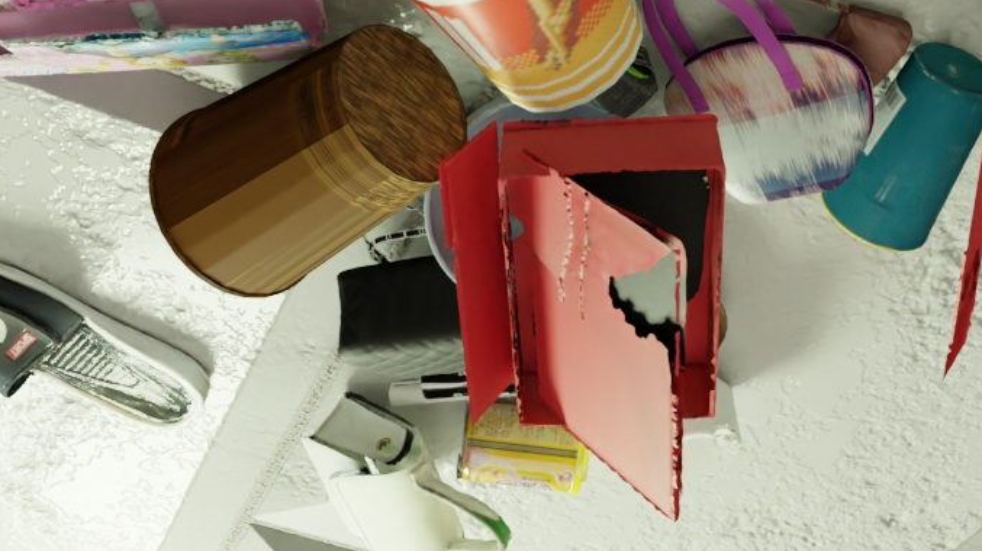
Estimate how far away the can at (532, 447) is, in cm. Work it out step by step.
Edge pixels: (461, 452), (589, 452)
Physical size across the line of sight ~ 10.5 cm
Apparent size = 589 - 461 = 128 px
Focal length ~ 1330 px
Distance from the camera = focal length * physical size / apparent size = 1330 * 10.5 / 128 = 109.1 cm
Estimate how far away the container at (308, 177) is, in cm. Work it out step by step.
Edge pixels: (163, 237), (458, 91)
Physical size across the line of sight ~ 20.3 cm
Apparent size = sqrt((458 - 163)**2 + (237 - 91)**2) = 329 px
Distance from the camera = focal length * physical size / apparent size = 1330 * 20.3 / 329 = 82.1 cm
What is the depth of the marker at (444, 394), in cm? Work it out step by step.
Edge pixels: (387, 393), (511, 388)
Physical size across the line of sight ~ 10.1 cm
Apparent size = sqrt((511 - 387)**2 + (393 - 388)**2) = 124 px
Distance from the camera = focal length * physical size / apparent size = 1330 * 10.1 / 124 = 108.3 cm
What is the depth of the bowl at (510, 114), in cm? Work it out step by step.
Edge pixels: (605, 110), (443, 273)
Physical size across the line of sight ~ 15.2 cm
Apparent size = sqrt((605 - 443)**2 + (273 - 110)**2) = 230 px
Distance from the camera = focal length * physical size / apparent size = 1330 * 15.2 / 230 = 87.9 cm
